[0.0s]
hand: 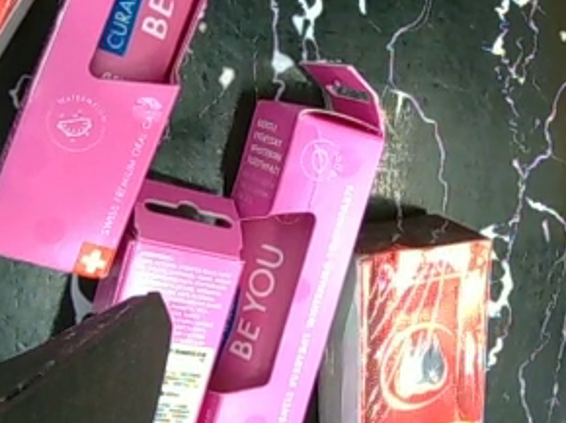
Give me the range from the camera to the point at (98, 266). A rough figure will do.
23cm
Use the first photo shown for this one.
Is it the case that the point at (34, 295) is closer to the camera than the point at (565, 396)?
Yep
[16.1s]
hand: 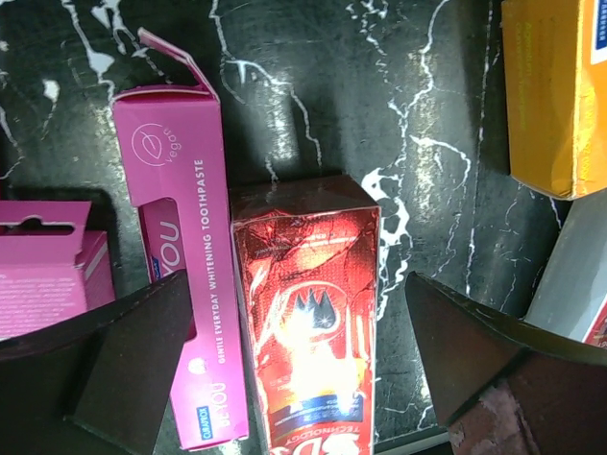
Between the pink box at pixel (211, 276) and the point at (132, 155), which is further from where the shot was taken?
The pink box at pixel (211, 276)
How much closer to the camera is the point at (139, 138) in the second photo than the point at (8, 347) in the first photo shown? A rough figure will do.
14cm
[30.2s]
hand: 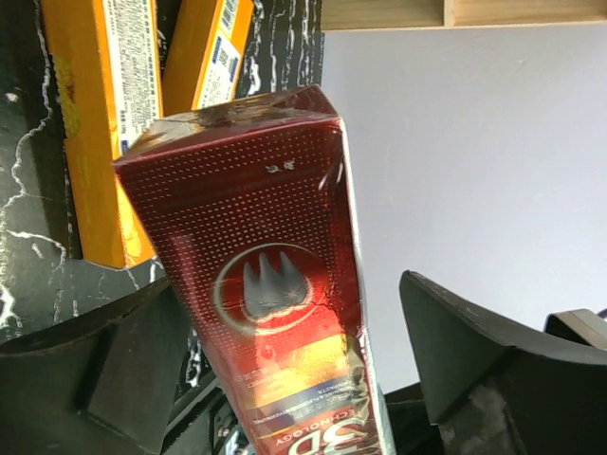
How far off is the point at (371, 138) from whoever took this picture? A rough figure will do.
71cm
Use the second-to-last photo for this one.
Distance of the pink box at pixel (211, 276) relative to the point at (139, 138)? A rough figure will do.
6cm
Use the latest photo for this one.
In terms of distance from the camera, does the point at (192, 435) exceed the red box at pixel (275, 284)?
Yep
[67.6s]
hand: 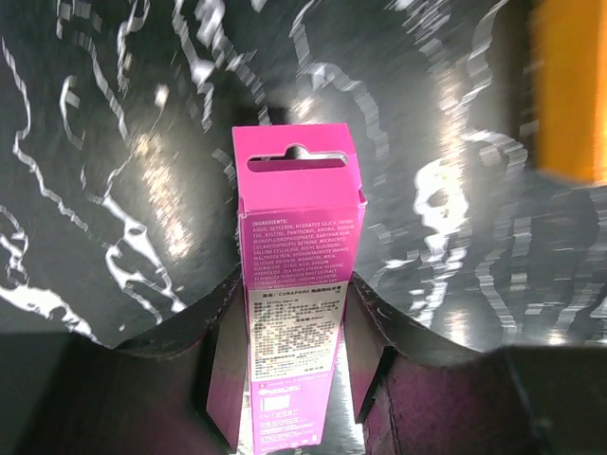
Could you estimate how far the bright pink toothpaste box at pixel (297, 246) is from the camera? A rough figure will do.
11cm
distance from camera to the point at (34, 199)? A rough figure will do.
17cm
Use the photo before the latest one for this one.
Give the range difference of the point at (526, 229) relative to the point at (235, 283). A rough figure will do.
56cm
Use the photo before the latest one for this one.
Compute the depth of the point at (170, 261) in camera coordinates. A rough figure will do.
10cm
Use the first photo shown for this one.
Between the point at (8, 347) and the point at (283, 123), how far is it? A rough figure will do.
12cm
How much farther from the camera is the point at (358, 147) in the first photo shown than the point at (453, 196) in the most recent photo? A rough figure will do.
5cm
